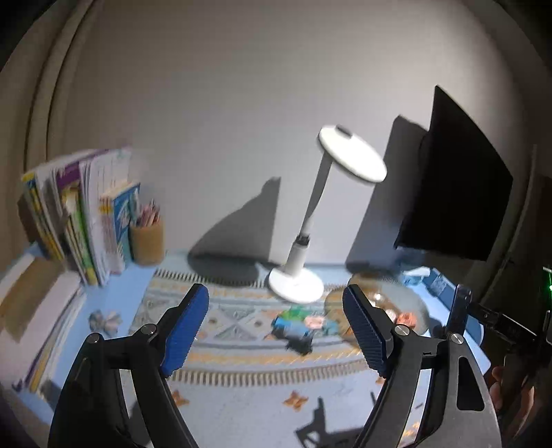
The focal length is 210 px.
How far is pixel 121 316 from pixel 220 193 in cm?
38.6

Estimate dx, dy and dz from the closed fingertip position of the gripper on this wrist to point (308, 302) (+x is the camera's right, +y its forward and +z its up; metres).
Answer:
(0.088, 0.379, -0.148)

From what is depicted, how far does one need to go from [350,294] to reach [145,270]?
0.539 metres

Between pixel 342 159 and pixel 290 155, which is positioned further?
pixel 290 155

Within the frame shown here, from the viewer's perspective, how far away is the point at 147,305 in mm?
384

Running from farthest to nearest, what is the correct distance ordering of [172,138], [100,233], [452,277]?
[452,277]
[172,138]
[100,233]

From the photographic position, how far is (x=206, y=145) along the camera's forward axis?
476 millimetres

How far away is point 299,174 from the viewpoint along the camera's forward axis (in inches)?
21.46

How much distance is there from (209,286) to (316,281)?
29.7cm

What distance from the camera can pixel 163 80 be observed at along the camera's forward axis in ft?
1.232

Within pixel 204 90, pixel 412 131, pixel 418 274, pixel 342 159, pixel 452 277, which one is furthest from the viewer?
pixel 452 277

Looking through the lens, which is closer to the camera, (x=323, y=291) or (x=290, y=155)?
(x=290, y=155)

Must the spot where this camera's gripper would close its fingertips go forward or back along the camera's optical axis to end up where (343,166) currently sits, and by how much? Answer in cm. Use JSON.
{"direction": "forward", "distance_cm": 19.7}

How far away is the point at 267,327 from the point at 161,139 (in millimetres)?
516

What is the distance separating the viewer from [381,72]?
0.432 m

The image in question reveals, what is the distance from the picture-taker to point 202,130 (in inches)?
18.03

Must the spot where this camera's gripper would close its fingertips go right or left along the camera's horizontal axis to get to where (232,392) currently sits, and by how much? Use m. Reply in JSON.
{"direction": "left", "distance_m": 0.068}

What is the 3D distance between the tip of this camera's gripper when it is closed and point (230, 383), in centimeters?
28.1

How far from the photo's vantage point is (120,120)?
39.4 centimetres

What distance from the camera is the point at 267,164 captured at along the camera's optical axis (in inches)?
20.52

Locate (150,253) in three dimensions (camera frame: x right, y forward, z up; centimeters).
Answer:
(-32.5, 49.1, -6.1)

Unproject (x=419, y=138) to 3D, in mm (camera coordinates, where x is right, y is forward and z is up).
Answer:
(486, 538, 308)

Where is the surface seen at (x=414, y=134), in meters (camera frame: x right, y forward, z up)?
(0.460, 0.530, 0.315)

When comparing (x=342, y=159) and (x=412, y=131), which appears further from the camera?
(x=412, y=131)

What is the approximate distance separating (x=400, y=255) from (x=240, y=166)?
67.9 centimetres

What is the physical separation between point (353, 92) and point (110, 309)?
0.796 m

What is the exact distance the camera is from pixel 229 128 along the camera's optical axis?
1.529ft
